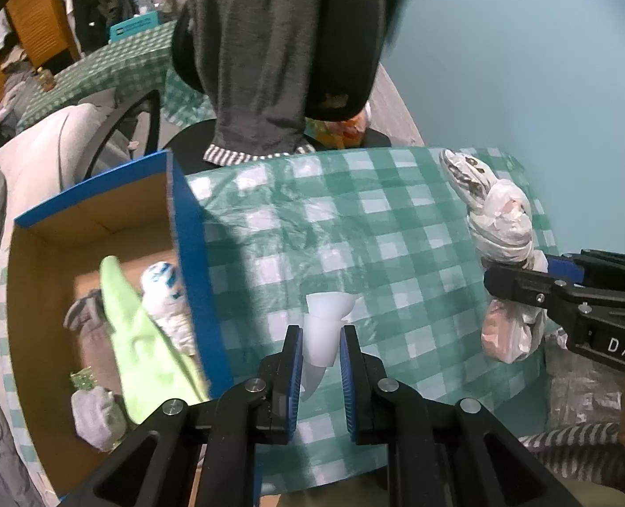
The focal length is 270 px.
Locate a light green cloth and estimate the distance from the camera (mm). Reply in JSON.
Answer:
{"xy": [138, 340], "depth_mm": 206}

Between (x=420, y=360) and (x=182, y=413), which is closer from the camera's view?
(x=182, y=413)

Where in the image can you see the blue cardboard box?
[187, 247]

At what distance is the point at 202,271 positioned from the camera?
0.241m

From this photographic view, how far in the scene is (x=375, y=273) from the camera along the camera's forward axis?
29.9 centimetres

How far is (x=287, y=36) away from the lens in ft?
1.289

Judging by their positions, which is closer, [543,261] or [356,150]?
[543,261]

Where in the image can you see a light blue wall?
[519,54]

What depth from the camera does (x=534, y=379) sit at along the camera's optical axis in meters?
0.274

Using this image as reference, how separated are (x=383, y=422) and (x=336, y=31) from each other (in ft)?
1.823

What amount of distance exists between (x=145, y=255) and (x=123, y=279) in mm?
62

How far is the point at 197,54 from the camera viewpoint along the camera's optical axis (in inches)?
16.83

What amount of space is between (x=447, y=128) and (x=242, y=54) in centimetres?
54.7

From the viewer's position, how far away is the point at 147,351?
208 millimetres

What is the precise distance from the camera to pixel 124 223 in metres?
0.265

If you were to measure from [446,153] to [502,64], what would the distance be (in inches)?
20.20

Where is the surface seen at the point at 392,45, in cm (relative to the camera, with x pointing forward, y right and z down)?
(74.4, 28.5, -76.5)

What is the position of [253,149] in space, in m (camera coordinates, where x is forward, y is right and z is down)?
(0.578, -0.136, -0.237)

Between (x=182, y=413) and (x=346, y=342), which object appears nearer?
(x=182, y=413)

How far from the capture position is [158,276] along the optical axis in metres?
0.222
